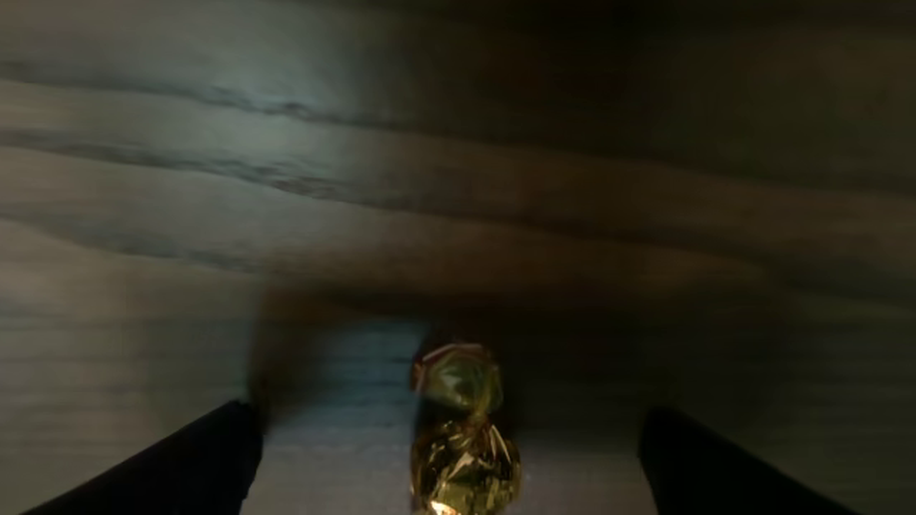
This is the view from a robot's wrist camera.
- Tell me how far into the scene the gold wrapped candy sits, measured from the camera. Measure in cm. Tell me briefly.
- The gold wrapped candy appears at a camera distance of 9.0 centimetres.
